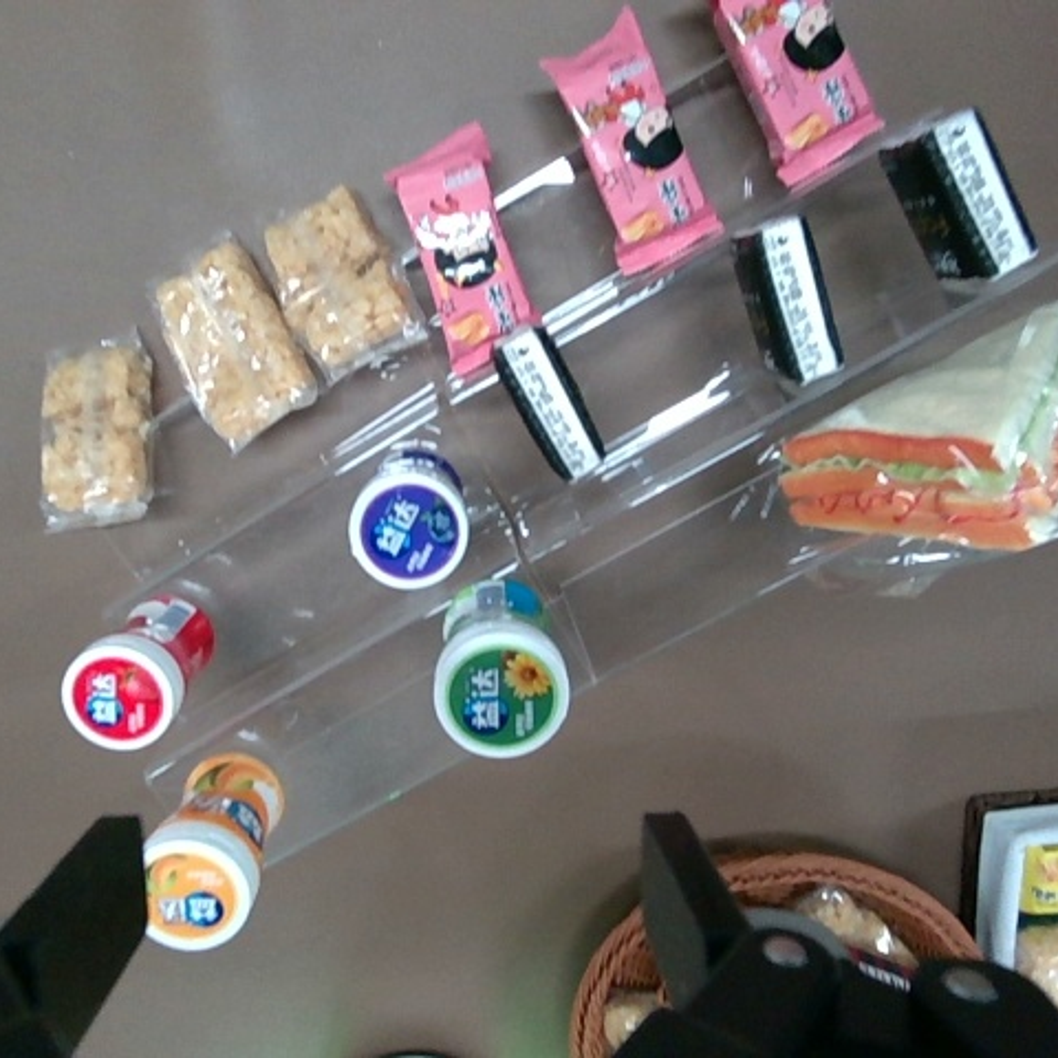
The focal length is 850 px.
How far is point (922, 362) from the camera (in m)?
0.380
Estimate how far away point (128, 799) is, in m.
0.614
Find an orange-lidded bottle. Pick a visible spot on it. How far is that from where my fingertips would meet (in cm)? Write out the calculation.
Where the fingertips would meet: pixel (401, 822), depth ≈ 15.5 cm
Orange-lidded bottle: pixel (208, 862), depth ≈ 36.1 cm
Forward = object depth - fingertip depth = 36.1 - 15.5 = 20.6 cm
Right of the fingertips ≈ -9.6 cm
Down from the fingertips ≈ 8.9 cm
Straight-line distance = √(forward² + right² + down²) = √(20.6² + (-9.6)² + 8.9²) = 24.4 cm
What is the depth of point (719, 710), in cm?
59.1
